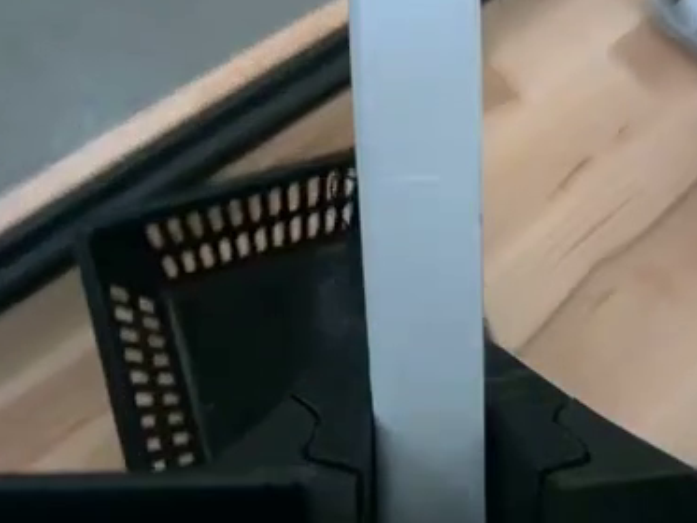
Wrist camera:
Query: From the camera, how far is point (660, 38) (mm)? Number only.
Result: 290
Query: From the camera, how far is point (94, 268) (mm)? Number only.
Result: 183
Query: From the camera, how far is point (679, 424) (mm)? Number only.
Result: 240
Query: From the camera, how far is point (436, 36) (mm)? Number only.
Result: 64
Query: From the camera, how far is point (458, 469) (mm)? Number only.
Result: 73
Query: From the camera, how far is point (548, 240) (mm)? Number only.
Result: 255
